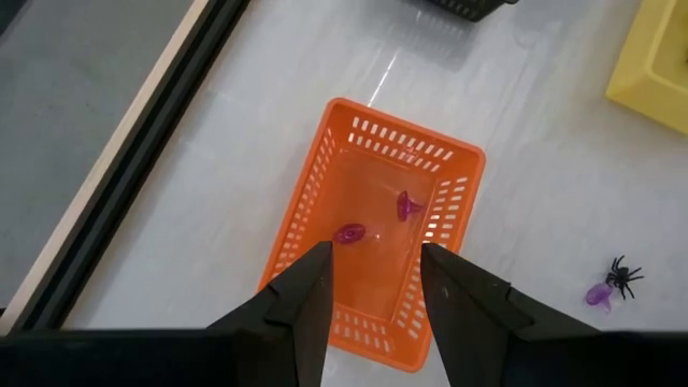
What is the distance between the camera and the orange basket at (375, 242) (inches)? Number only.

10.9

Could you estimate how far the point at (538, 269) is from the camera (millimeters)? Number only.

285

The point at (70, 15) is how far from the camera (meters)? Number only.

1.162

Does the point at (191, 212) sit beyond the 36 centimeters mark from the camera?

Nope

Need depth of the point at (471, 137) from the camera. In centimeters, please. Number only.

29.6

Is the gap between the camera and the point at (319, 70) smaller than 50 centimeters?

Yep

